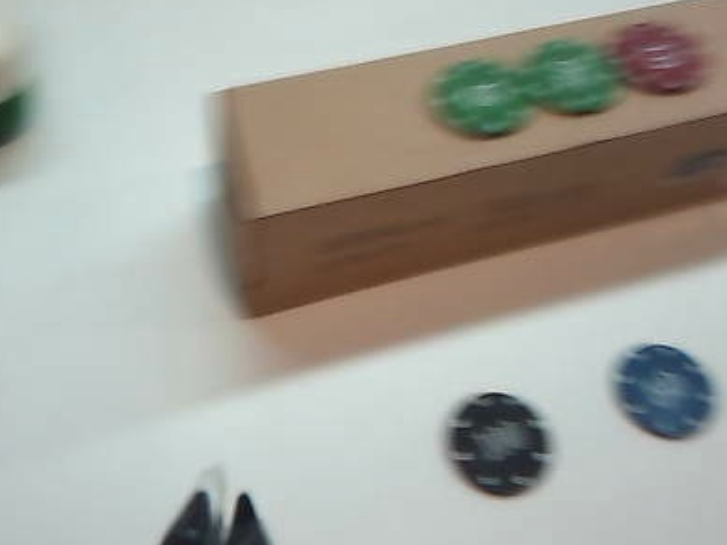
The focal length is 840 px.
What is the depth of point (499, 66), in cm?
33.8
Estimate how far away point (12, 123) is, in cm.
38.3
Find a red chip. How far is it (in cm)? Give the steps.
Pixel: (660, 54)
Opposite edges: (616, 57), (709, 57)
Span in pixels = 709 - 616 = 93 px
Physical span: about 3.9 cm
Depth = focal length * physical span / span in pixels = 840 * 3.9 / 93 = 35.2 cm
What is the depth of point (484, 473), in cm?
31.0
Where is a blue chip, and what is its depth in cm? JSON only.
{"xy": [666, 389], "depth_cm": 33.2}
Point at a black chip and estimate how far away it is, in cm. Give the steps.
Pixel: (499, 441)
Opposite edges: (457, 473), (537, 419)
Span in pixels = sqrt((537 - 457)^2 + (473 - 419)^2) = 97 px
Physical span: about 3.8 cm
Depth = focal length * physical span / span in pixels = 840 * 3.8 / 97 = 32.9 cm
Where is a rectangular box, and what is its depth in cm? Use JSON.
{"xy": [527, 179], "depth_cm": 32.6}
